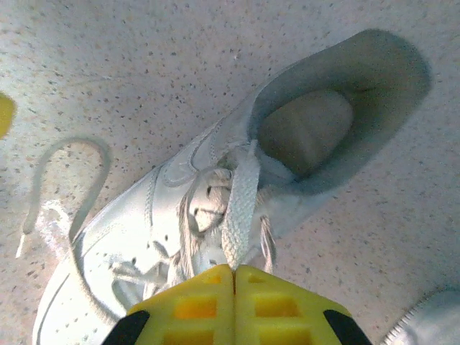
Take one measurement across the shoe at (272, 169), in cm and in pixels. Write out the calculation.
Actual span: about 22.3 cm
Opposite edges: (66, 257), (414, 109)
Apparent span = sqrt((414 - 66)^2 + (257 - 109)^2) = 378 px
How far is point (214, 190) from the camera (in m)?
0.136
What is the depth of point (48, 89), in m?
0.224
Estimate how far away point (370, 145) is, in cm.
15.1
